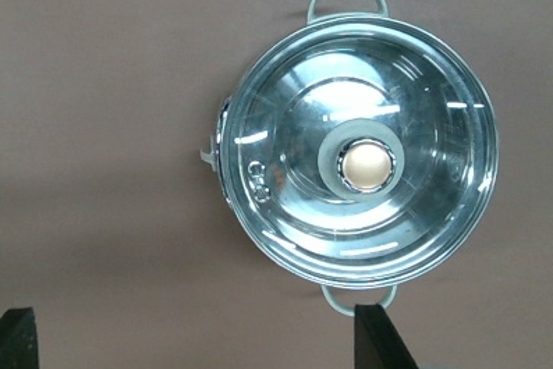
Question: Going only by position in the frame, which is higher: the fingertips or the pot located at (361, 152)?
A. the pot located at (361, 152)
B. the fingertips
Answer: A

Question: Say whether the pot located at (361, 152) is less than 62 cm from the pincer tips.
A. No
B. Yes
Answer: B

